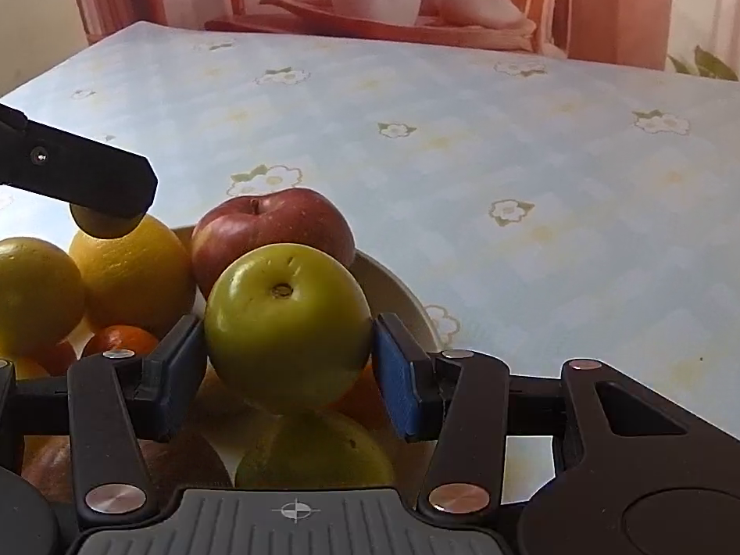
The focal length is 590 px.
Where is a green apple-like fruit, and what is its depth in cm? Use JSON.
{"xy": [287, 323], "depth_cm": 12.9}
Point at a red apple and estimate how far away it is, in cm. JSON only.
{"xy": [239, 224], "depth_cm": 22.0}
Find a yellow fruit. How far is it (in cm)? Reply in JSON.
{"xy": [26, 295], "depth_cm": 19.0}
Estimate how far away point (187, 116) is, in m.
0.455
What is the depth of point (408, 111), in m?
0.411
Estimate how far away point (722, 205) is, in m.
0.270
